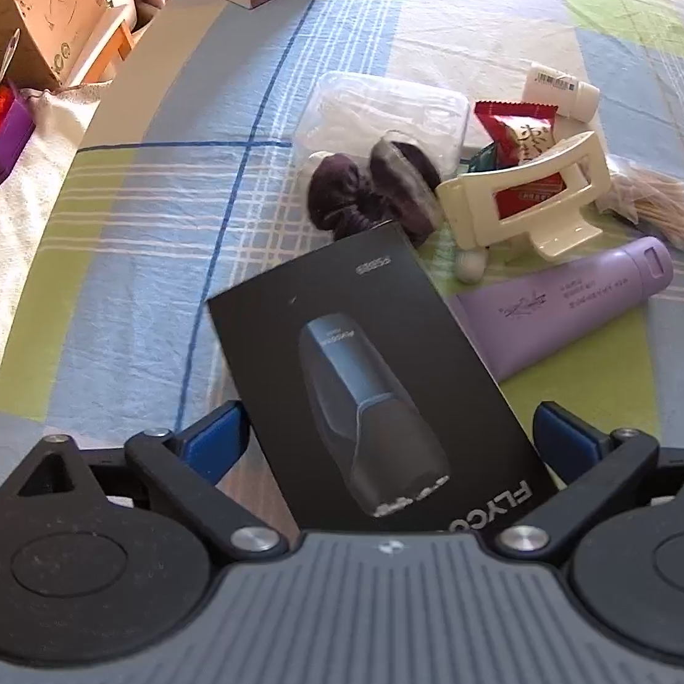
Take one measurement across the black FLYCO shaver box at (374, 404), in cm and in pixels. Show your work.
Physical size ≈ 7.6 cm
Edges: (268, 461), (474, 351)
Size in the image = √((474 - 268)² + (461 - 351)²) = 234 px
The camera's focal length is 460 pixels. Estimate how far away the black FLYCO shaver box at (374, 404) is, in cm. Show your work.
Distance = focal length × physical size / size in the image = 460 × 7.6 / 234 = 14.9 cm
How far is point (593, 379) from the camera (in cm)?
19.3
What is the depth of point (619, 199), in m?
0.215
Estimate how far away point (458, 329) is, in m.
0.155
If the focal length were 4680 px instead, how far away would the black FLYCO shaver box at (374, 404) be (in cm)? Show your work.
Distance = focal length × physical size / size in the image = 4680 × 7.6 / 234 = 152.0 cm
